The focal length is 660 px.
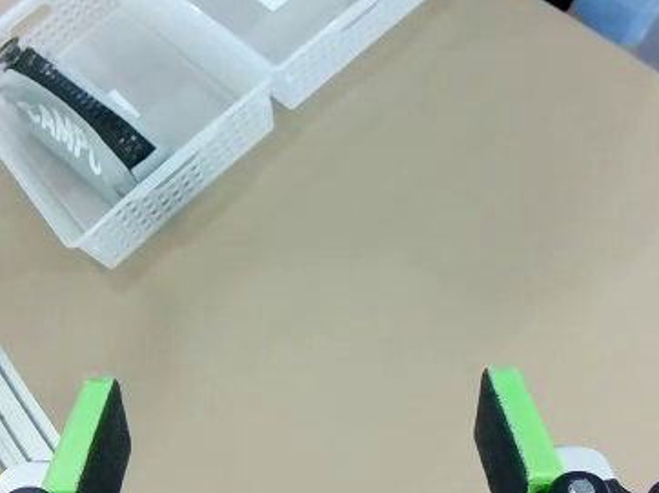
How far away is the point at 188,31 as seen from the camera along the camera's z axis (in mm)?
595

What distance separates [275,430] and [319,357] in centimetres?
6.4

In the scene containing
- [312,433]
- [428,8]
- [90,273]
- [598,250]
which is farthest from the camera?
[428,8]

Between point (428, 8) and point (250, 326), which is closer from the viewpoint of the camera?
point (250, 326)

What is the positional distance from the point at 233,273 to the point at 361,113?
0.598ft

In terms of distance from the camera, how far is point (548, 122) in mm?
553

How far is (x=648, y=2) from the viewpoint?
1.954 feet

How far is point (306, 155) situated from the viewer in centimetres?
56.8

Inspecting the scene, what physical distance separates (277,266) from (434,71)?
23.2 centimetres

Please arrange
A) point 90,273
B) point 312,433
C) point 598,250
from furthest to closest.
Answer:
point 90,273 > point 598,250 > point 312,433

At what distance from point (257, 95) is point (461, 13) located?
23.8 centimetres

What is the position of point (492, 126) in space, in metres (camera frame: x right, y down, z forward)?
(0.143, -0.103, 0.558)

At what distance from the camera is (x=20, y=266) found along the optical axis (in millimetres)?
557

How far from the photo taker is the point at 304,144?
574 mm

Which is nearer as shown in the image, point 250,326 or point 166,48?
point 250,326

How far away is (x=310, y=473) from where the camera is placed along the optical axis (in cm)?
45.8

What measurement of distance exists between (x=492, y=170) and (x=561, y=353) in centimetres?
16.4

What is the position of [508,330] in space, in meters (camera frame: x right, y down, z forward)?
(0.135, 0.064, 0.485)

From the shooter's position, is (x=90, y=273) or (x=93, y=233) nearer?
(x=93, y=233)

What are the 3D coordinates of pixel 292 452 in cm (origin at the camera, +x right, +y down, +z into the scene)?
(-2.6, 15.0, 46.6)

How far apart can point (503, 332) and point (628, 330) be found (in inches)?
3.94

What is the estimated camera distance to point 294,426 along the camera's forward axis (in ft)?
1.56

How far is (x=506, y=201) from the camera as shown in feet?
1.73
